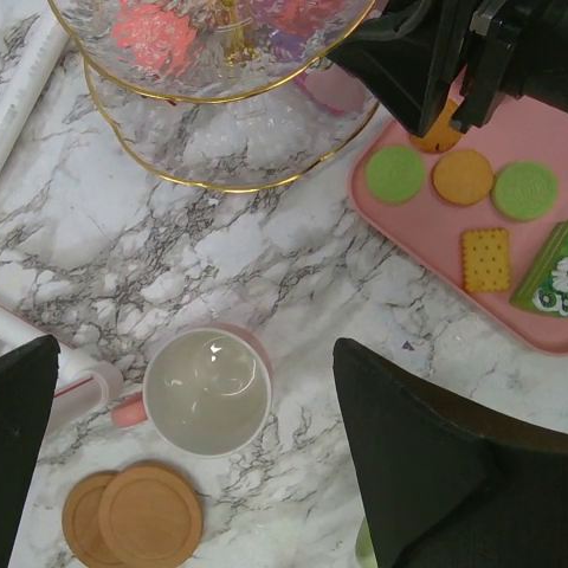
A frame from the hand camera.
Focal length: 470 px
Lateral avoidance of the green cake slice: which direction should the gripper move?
Left
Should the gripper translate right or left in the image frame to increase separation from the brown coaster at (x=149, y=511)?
Right
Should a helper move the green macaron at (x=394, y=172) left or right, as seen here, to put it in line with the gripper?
Left
